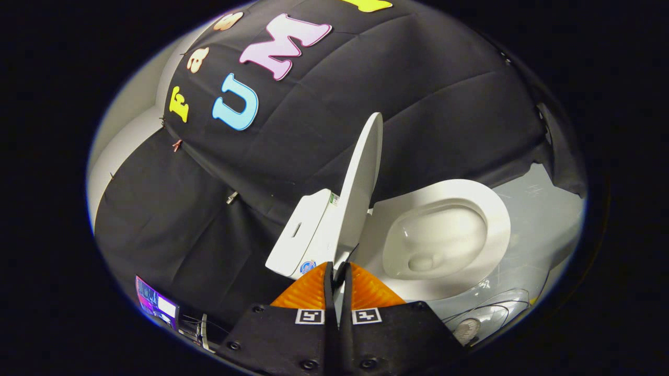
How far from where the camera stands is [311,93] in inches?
20.06

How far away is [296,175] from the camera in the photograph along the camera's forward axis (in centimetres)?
87.0

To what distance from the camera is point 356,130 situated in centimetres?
59.2

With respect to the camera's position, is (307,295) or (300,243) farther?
(300,243)

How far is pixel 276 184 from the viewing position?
974 mm

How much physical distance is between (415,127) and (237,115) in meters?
0.792

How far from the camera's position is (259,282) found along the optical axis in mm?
946

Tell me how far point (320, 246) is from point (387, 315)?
406 mm

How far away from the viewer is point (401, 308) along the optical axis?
0.065m

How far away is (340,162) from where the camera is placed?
0.729 metres

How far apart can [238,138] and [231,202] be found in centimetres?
55.8

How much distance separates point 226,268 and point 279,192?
2.278 feet

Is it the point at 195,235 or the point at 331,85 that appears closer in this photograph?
the point at 331,85

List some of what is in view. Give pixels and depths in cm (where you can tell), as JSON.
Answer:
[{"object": "black cloth wall", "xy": [445, 104], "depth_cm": 40.8}, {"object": "toilet lid", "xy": [360, 192]}, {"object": "open bowl", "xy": [445, 241]}, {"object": "tank", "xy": [300, 232], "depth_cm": 50.8}]

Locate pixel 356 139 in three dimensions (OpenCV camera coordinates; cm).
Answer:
(6.8, -24.5, 62.2)

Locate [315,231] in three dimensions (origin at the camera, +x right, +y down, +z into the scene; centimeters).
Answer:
(-6.3, 11.8, 46.8)

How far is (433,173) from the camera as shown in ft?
2.093

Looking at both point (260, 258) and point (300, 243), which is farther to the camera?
point (260, 258)
